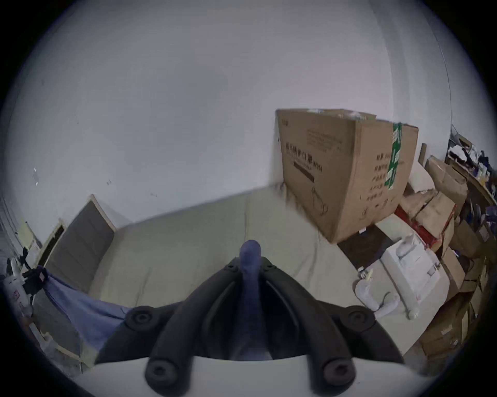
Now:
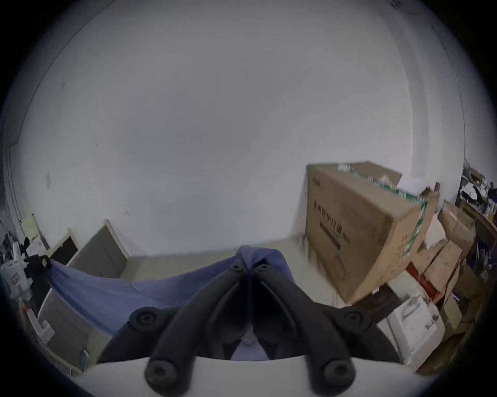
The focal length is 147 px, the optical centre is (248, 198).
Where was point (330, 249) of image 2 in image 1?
[306, 186]
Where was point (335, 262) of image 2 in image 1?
[312, 198]
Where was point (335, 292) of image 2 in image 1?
[317, 231]
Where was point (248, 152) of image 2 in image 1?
[216, 102]
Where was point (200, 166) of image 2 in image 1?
[172, 120]
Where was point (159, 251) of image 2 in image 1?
[143, 216]
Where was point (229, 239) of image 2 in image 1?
[207, 192]
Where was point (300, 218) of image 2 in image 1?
[276, 164]
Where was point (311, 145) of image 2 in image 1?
[278, 91]
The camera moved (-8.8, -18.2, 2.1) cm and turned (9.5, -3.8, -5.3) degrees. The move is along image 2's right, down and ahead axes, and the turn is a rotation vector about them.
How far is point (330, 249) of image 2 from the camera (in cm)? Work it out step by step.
In image 1: (306, 186)
Lens distortion: too large to triangulate
Depth ≈ 65.2 cm
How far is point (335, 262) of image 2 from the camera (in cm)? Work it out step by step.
In image 1: (312, 198)
Lens distortion: too large to triangulate
Depth ≈ 60.5 cm
